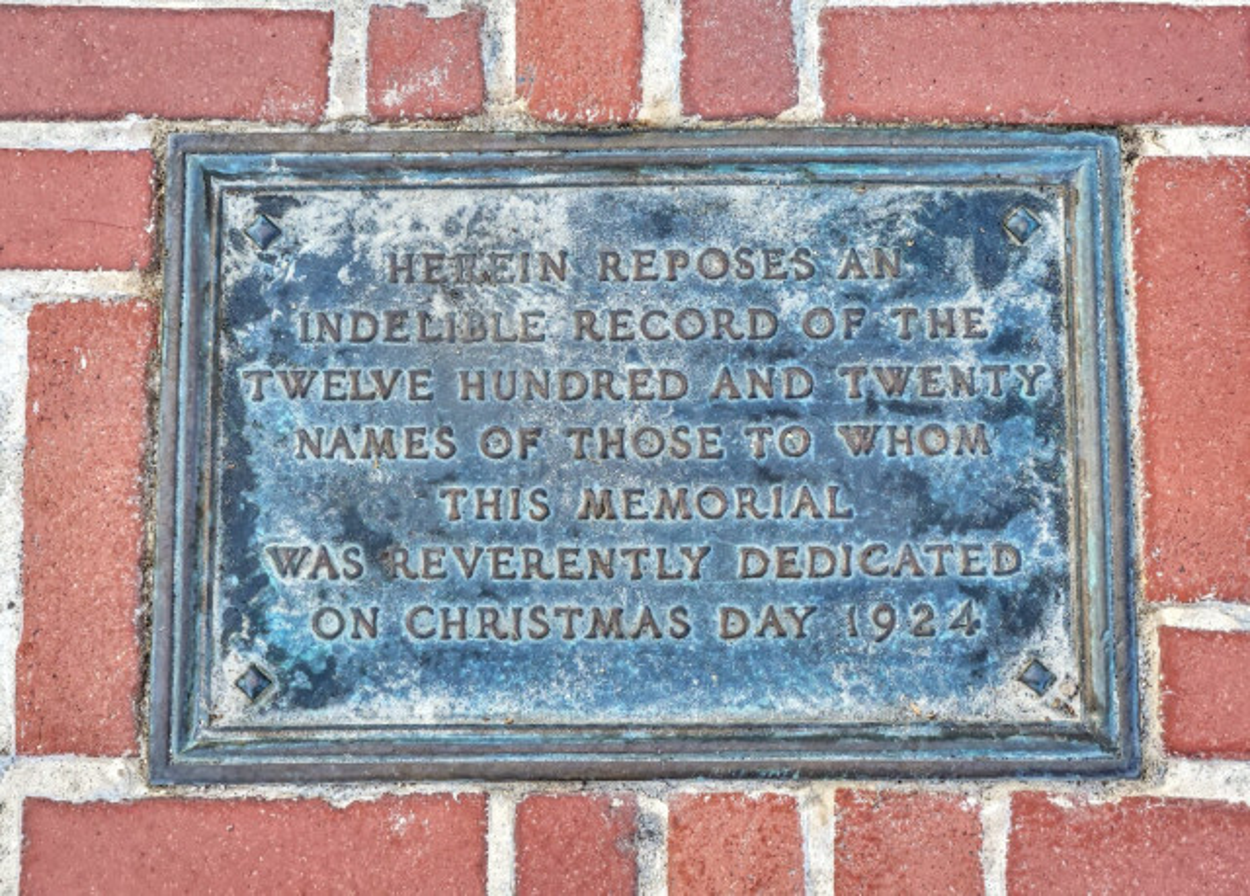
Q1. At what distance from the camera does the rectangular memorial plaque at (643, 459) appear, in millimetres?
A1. 548 mm

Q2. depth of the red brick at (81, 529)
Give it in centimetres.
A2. 54.7 cm

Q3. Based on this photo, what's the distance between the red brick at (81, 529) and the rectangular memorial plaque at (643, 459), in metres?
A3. 0.252 m

